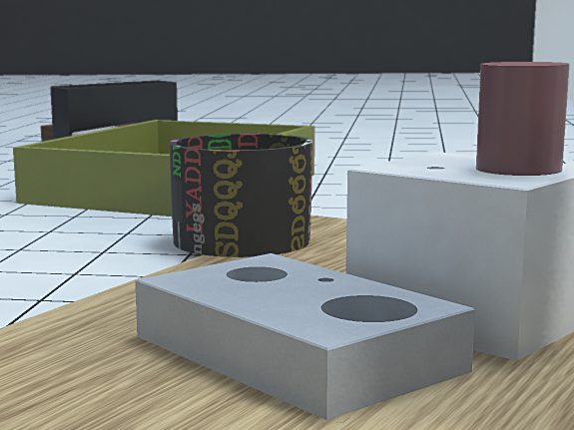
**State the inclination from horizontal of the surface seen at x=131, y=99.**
90 deg

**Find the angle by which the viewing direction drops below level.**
11 deg

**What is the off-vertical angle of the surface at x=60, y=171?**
0 deg

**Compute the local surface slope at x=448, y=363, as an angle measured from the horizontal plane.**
90 deg

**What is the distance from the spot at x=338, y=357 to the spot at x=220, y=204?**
0.19 m

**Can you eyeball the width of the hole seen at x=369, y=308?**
0.03 m

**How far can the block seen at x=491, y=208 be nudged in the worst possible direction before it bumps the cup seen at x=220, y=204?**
0.08 m

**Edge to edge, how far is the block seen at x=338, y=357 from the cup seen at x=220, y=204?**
0.08 m

